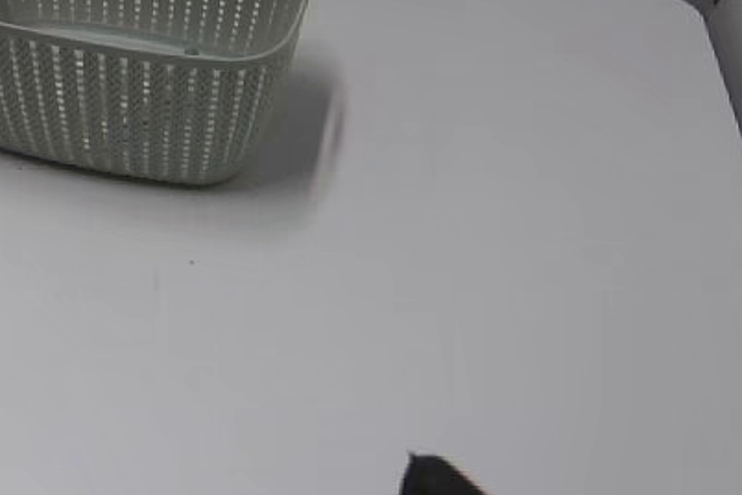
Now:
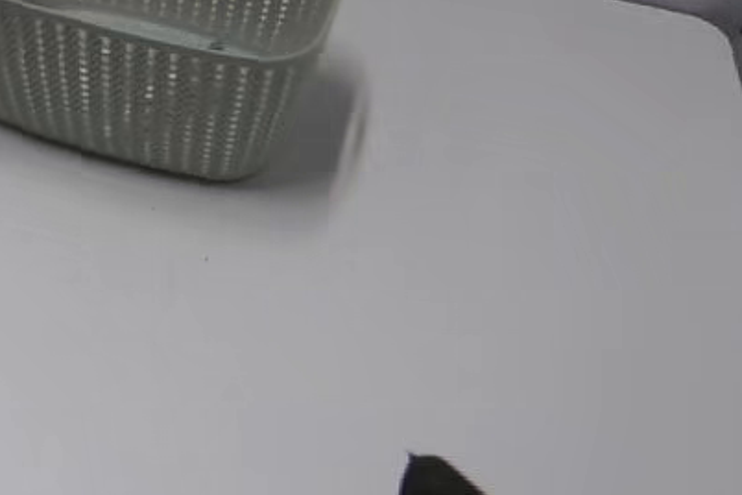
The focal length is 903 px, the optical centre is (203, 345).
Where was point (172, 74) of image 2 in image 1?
[146, 82]
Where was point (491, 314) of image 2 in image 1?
[480, 299]
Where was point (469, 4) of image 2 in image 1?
out of view
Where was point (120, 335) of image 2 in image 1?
[111, 343]
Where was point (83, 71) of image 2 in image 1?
[58, 86]
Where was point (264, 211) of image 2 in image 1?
[248, 213]
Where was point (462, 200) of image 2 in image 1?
[444, 189]
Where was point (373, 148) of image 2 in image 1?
[353, 144]
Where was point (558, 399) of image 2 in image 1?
[552, 379]
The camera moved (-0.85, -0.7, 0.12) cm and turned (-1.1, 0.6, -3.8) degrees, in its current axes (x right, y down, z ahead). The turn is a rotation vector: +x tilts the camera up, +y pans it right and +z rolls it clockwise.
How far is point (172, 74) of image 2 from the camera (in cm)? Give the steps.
Match in image 1: (146, 82)
Lens distortion: small
Without the rotation = (146, 82) rotated by (1.1, -0.6, 3.8) degrees = (154, 59)
Disparity in x = 154 - 172 = -18 px
Pixels from centre = 154 - 203 = -49 px
Depth = (focal length * move right - pixels from centre * move ahead) / disparity = (903 * (-0.85) - (-49) * 0.12) / (-18) = (-767.55 - (-5.88)) / (-18) = -761.67 / (-18) = 42.3 cm
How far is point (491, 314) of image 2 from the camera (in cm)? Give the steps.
Match in image 1: (480, 299)
Lens distortion: small
Without the rotation = (480, 299) rotated by (1.1, -0.6, 3.8) degrees = (473, 300)
Disparity in x = 473 - 491 = -18 px
Pixels from centre = 473 - 203 = 270 px
Depth = (focal length * move right - pixels from centre * move ahead) / disparity = (903 * (-0.85) - 270 * 0.12) / (-18) = (-767.55 - 32.4) / (-18) = -799.95 / (-18) = 44.4 cm
